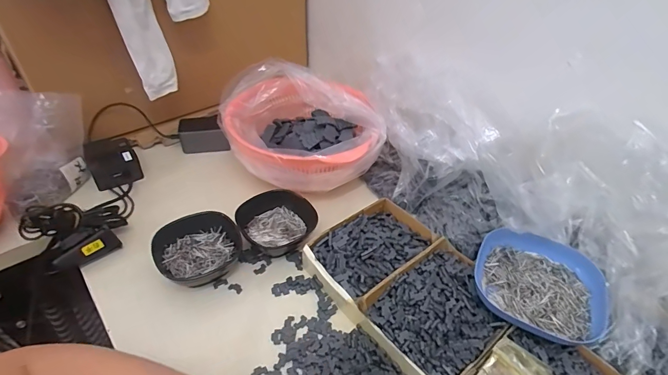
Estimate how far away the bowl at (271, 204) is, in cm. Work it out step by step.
Endpoints: (250, 244), (301, 196)
Physical size ≈ 10.3 cm
Size in the image = √((301 − 250)² + (244 − 196)²) = 70 px
Focal length ≈ 370 px
Distance = focal length × physical size / size in the image = 370 × 10.3 / 70 = 54.4 cm
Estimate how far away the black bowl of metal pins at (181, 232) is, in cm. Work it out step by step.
Endpoints: (151, 249), (242, 249)
Physical size ≈ 12.5 cm
Size in the image = 242 − 151 = 91 px
Distance = focal length × physical size / size in the image = 370 × 12.5 / 91 = 50.8 cm
